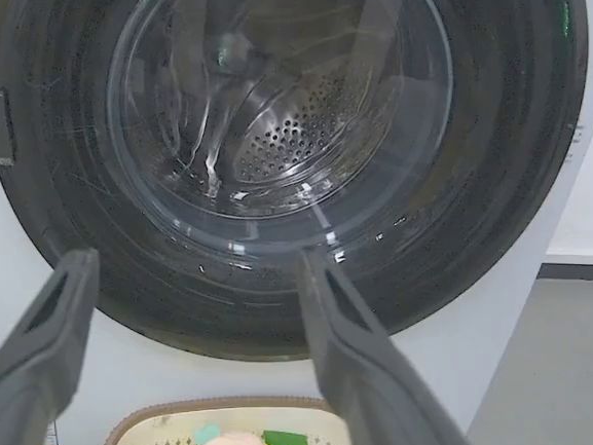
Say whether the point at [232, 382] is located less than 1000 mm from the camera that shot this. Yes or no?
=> yes
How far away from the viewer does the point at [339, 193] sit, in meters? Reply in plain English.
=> From the lens, the point at [339, 193] is about 0.542 m away.
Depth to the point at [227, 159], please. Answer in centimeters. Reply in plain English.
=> The point at [227, 159] sits 51.5 cm from the camera.
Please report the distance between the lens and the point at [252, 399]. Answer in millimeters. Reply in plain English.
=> The range from the camera to the point at [252, 399] is 591 mm.
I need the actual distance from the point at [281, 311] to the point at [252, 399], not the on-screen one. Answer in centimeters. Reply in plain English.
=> The 3D distance between the point at [281, 311] and the point at [252, 399] comes to 14.3 cm.
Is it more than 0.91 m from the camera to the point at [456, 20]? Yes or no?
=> no
